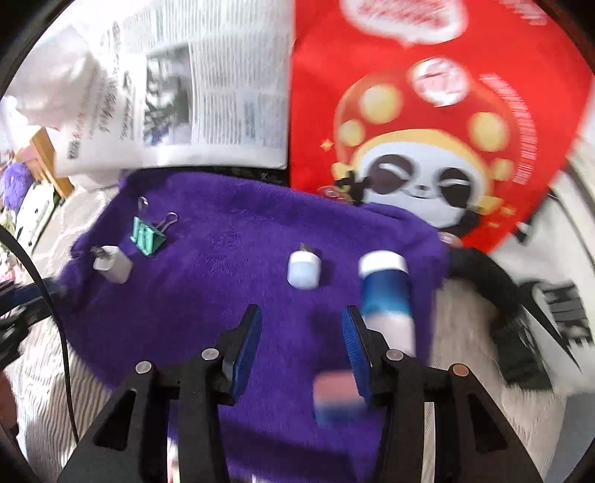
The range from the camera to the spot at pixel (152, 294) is 17.2 centimeters.
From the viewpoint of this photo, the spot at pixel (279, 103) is 15.1 centimeters away.
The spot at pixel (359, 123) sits 14.1 centimeters from the camera.
